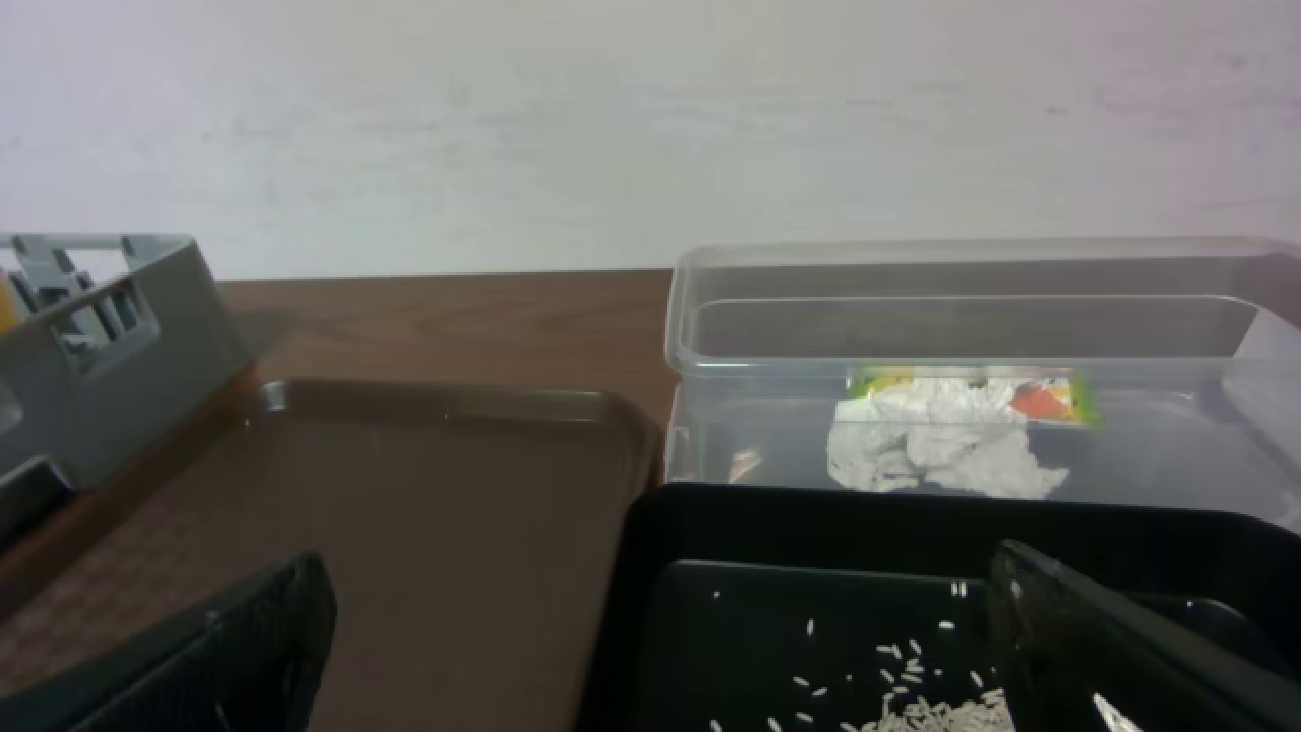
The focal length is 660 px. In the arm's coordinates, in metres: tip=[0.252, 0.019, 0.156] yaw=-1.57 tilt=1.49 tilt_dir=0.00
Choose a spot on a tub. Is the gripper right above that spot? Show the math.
Tub: at (974, 324)
Spot straight below the gripper: below the picture
Gap right in the picture ≈ 0.181 m
Gap up in the picture ≈ 0.275 m
Picture right, in the arm's axes = (cos(yaw), sin(yaw)) = (cos(-1.57), sin(-1.57)) = (0.001, -1.000)
Picture up, in the arm's axes = (-sin(yaw), cos(yaw)) = (1.000, 0.001)
Move = gap right · picture right + gap up · picture up = 0.181 · (0.001, -1.000) + 0.275 · (1.000, 0.001) = (0.275, -0.181) m
Goal = tip + move = (0.252, 0.019) + (0.275, -0.181) = (0.527, -0.162) m
Distance to move = √(0.275² + (-0.181)²) = 0.329 m
Lined up (within 0.02 m)? 0.329 ≥ 0.02, so no
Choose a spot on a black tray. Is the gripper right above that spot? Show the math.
Black tray: at (816, 531)
Spot straight below the gripper: below the picture
Gap right in the picture ≈ 0.065 m
Gap up in the picture ≈ 0.157 m
Picture right, in the arm's axes = (cos(yaw), sin(yaw)) = (cos(-1.57), sin(-1.57)) = (0.001, -1.000)
Picture up, in the arm's axes = (-sin(yaw), cos(yaw)) = (1.000, 0.001)
Move = gap right · picture right + gap up · picture up = 0.065 · (0.001, -1.000) + 0.157 · (1.000, 0.001) = (0.157, -0.065) m
Goal = tip + move = (0.252, 0.019) + (0.157, -0.065) = (0.409, -0.046) m
Distance to move = √(0.157² + (-0.065)²) = 0.170 m
Lined up (within 0.02 m)? 0.170 ≥ 0.02, so no
